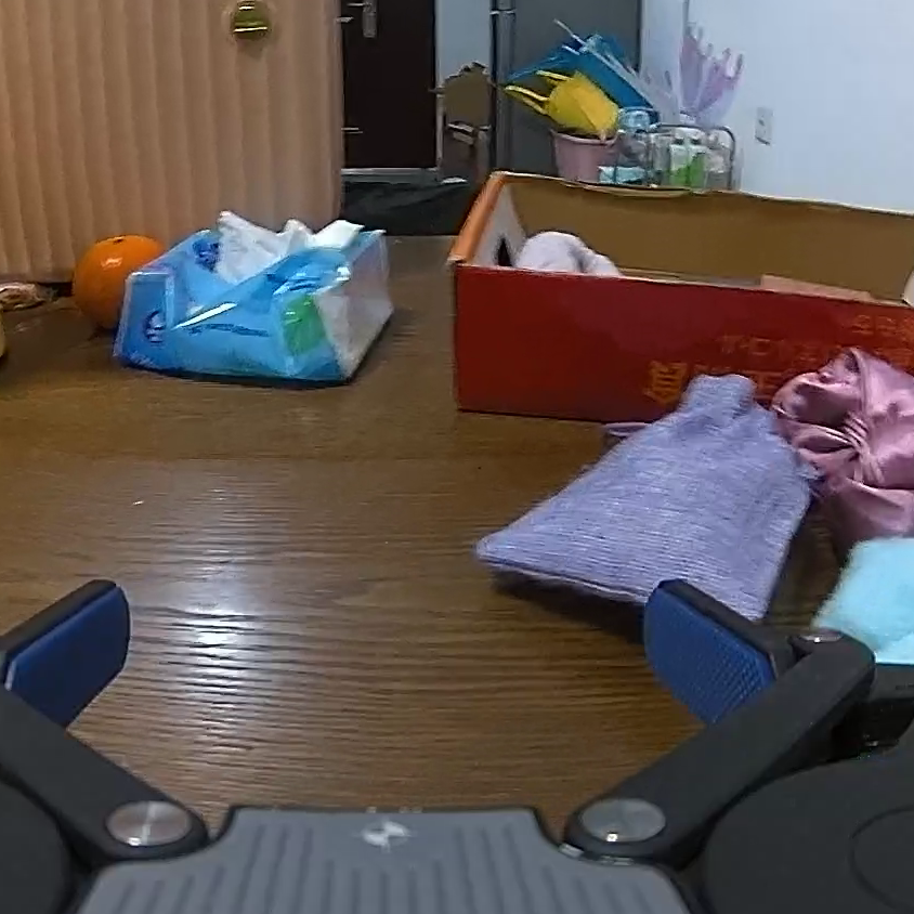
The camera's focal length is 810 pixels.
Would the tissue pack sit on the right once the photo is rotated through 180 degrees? yes
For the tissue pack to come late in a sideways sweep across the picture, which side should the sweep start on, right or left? right
